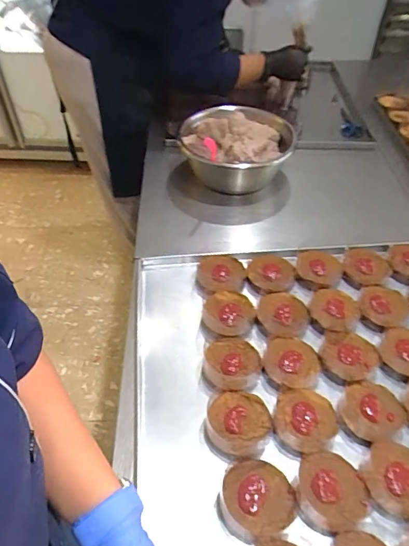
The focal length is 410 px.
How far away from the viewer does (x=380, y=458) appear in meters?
0.568

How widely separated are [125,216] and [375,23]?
5.985 ft

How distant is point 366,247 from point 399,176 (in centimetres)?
28.8

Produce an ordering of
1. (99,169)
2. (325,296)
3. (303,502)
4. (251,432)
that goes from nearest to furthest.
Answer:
(303,502)
(251,432)
(325,296)
(99,169)

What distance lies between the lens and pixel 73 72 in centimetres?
113.2

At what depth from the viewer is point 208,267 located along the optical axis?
0.805 metres

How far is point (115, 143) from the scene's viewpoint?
1235 millimetres

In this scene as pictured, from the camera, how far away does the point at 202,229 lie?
3.008 feet

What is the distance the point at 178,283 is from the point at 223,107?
0.521 meters

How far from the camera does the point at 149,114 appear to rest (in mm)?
1148

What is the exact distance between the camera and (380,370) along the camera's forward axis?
2.160 feet

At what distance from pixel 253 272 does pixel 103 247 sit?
3.879 feet

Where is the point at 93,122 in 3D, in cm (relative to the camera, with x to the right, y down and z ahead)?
(-32.7, -44.3, 120.1)

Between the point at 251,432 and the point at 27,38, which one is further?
the point at 27,38

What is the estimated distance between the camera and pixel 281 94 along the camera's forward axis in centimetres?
130.3

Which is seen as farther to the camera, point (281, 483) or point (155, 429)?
point (155, 429)

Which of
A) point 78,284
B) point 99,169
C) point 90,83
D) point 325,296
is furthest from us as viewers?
point 78,284

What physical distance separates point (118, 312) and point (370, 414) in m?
1.163

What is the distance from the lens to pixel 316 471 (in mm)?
557

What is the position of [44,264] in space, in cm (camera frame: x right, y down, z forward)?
(-70.5, -3.8, 180.0)

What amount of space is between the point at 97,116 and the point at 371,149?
783 mm

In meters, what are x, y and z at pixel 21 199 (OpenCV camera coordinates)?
(-0.920, -0.369, 2.047)

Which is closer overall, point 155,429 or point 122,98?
point 155,429
